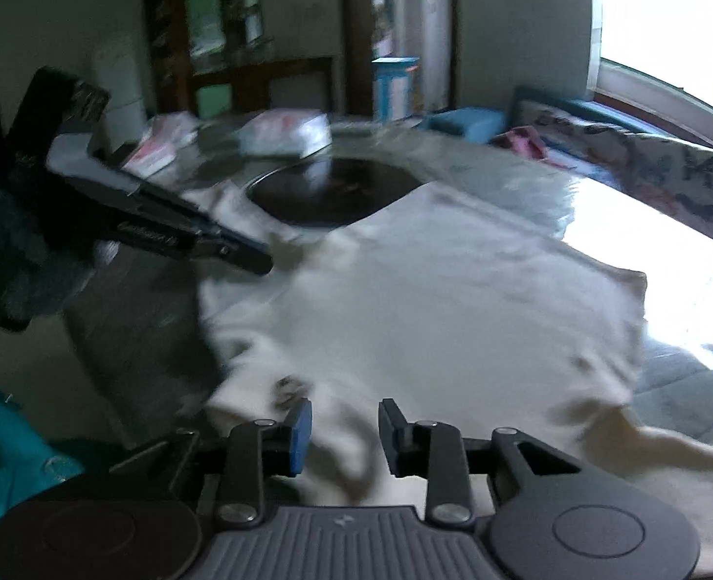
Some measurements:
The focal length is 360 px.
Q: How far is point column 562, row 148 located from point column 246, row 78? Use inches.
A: 81.3 inches.
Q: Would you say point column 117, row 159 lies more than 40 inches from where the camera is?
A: No.
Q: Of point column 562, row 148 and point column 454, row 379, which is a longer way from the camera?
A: Point column 562, row 148.
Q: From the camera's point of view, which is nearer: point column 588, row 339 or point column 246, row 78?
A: Point column 588, row 339.
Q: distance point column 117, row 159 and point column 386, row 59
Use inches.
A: 114.8 inches.
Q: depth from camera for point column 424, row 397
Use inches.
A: 7.7 inches.
